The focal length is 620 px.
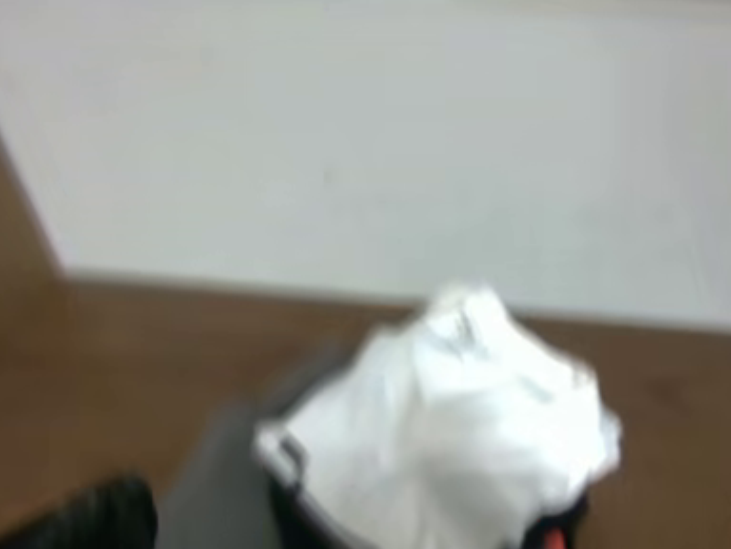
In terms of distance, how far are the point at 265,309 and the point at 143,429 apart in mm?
190

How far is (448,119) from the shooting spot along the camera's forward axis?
590mm

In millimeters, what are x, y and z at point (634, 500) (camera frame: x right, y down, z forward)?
(243, 204, 528)

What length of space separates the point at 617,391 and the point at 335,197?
14.27 inches

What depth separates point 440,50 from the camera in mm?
551

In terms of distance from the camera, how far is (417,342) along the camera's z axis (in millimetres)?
437

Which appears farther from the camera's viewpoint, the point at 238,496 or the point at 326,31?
the point at 326,31

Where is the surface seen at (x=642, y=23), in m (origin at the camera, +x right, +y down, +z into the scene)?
(0.237, -0.215, 0.503)

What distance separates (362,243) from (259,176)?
13.0 cm

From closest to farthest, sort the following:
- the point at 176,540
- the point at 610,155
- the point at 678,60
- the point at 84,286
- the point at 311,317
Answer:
the point at 176,540, the point at 678,60, the point at 610,155, the point at 311,317, the point at 84,286

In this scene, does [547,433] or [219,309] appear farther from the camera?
[219,309]

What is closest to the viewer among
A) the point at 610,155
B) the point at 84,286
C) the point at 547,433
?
the point at 547,433

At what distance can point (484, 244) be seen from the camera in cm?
67.1

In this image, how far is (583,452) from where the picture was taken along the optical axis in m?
0.383

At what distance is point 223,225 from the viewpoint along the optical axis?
719 millimetres

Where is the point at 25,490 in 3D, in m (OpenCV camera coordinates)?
(-0.294, 0.190, 0.581)

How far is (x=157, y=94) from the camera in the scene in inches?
24.85

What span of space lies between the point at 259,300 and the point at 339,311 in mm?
99

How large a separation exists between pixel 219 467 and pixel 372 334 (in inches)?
10.73

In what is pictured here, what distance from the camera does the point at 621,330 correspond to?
691 millimetres

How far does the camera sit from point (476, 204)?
2.104ft

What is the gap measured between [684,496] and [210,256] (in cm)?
56.5

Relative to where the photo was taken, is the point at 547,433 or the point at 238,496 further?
the point at 238,496
